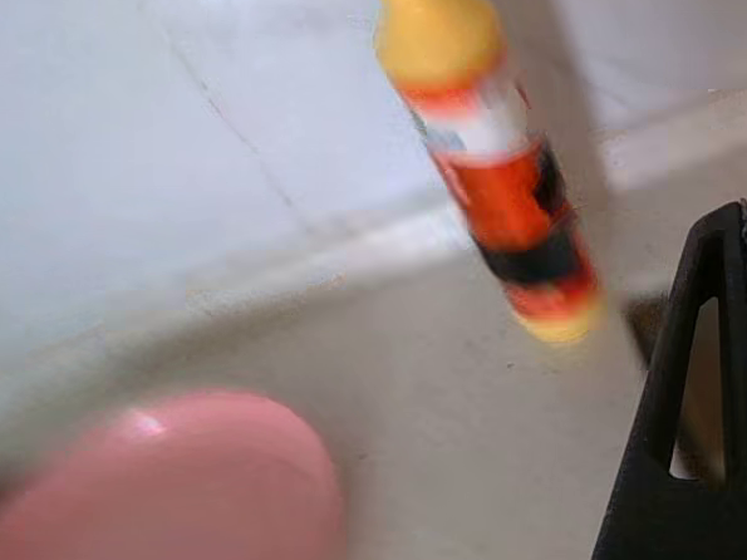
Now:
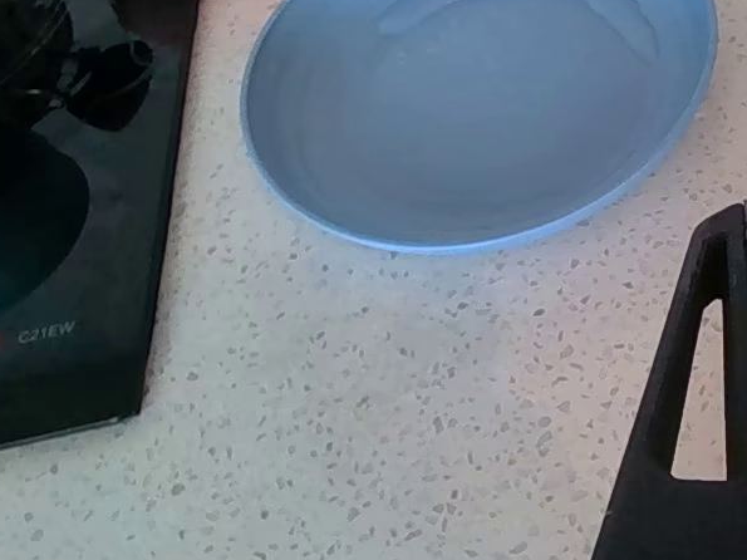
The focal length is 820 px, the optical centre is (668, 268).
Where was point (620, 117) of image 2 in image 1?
out of view
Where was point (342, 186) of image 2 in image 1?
out of view
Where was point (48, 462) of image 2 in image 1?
out of view
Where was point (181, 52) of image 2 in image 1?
out of view
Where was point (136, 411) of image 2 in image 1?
out of view
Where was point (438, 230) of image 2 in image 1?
out of view
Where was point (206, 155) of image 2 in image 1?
out of view
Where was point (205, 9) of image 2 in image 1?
out of view
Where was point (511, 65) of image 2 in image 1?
out of view
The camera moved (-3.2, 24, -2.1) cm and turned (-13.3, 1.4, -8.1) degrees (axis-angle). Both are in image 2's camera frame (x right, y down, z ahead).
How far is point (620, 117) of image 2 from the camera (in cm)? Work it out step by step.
Match in image 1: out of view, so can't triangulate
Depth by eye: about 35.1 cm
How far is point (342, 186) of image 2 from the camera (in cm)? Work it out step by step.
Match in image 1: out of view, so can't triangulate
Depth by eye: about 33.4 cm
